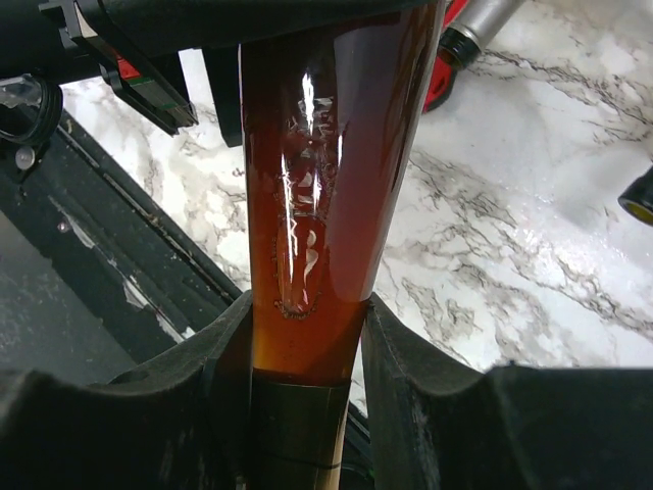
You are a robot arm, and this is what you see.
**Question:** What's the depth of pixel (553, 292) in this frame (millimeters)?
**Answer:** 312 mm

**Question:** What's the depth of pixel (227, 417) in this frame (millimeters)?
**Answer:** 84 mm

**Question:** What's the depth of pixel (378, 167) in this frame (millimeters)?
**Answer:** 108 mm

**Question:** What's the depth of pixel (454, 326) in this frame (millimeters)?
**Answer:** 334 mm

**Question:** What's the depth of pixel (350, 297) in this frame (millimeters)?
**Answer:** 118 mm

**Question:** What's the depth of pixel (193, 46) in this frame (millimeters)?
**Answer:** 99 mm

